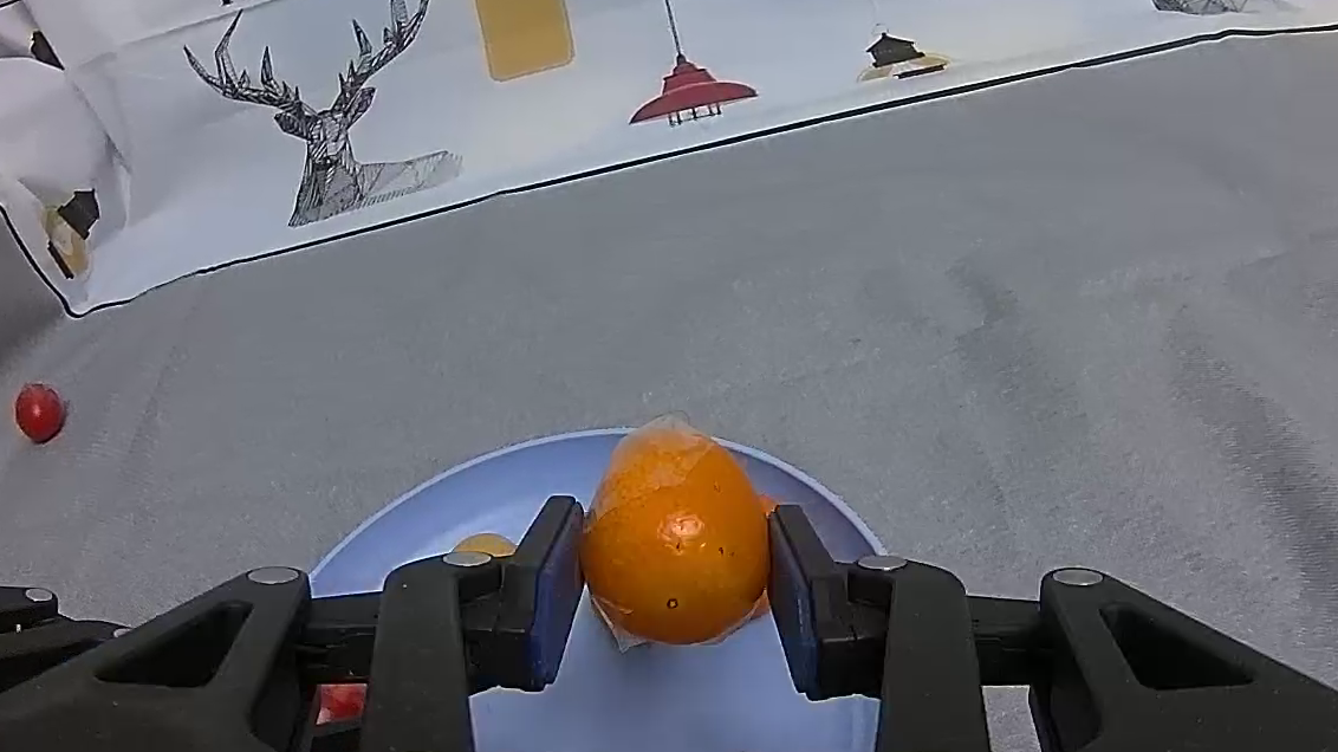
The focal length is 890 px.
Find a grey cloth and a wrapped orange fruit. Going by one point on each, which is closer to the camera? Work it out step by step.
Grey cloth: at (1160, 374), depth ≈ 28.9 cm
Wrapped orange fruit: at (675, 542), depth ≈ 13.2 cm
Compare the depths: 13.2 < 28.9
Closer: wrapped orange fruit
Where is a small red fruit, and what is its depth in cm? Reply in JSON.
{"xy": [39, 412], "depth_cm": 40.1}
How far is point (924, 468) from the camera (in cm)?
28.8
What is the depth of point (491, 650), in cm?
9.9
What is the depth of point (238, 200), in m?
0.58
